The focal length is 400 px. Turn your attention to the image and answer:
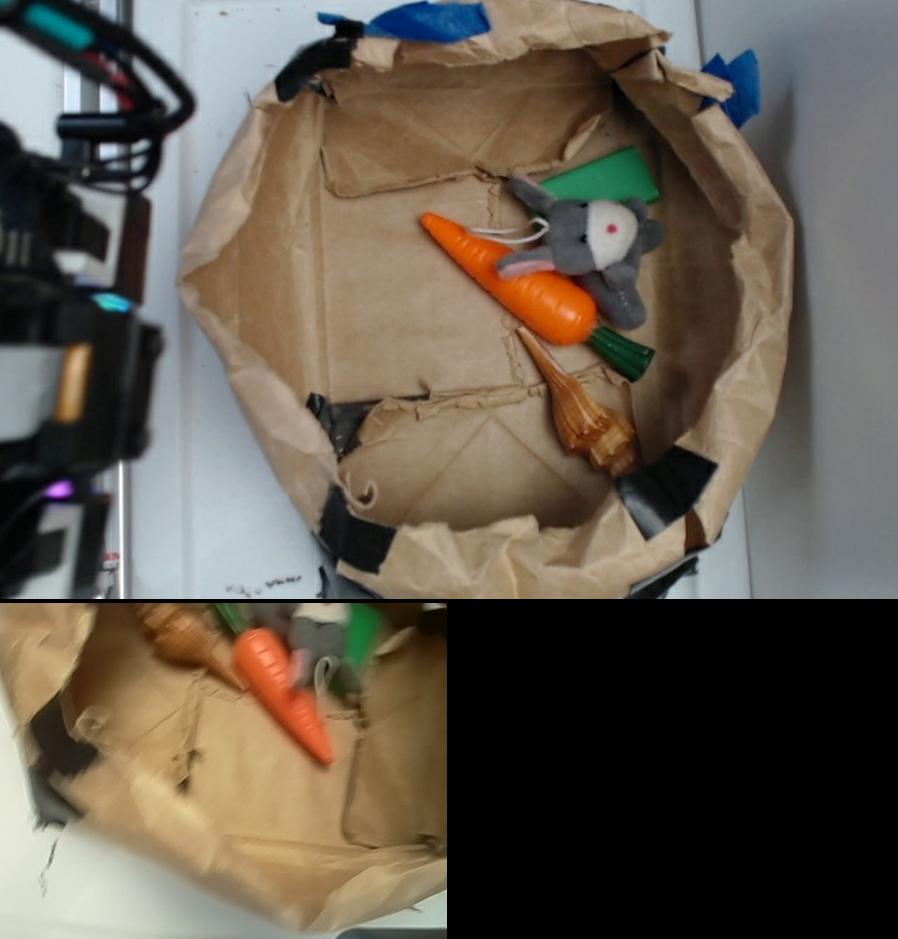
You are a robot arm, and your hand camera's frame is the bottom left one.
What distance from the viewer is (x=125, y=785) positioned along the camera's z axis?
14.1 cm

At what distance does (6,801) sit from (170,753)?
0.117 m

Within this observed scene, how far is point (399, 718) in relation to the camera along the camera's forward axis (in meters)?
0.286

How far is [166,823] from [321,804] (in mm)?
154

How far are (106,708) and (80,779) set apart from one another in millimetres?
127

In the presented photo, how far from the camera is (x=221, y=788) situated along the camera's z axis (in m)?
0.264

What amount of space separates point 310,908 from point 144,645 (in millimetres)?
209

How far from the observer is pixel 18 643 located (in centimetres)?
15.8

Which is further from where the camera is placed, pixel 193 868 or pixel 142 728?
pixel 142 728

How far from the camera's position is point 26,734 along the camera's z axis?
150mm

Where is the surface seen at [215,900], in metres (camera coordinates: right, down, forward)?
(-0.004, 0.085, 0.261)

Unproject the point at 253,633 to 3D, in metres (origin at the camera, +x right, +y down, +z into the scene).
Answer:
(0.019, -0.086, 0.266)

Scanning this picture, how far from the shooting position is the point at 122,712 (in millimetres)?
266

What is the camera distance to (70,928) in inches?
9.66

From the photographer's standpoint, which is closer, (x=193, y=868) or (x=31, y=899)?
(x=193, y=868)

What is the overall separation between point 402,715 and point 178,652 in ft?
0.501

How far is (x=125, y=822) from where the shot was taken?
14.4 centimetres

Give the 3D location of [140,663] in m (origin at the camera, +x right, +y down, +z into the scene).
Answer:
(-0.055, -0.072, 0.274)

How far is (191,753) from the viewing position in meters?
0.265

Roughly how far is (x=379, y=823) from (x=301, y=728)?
0.261 ft
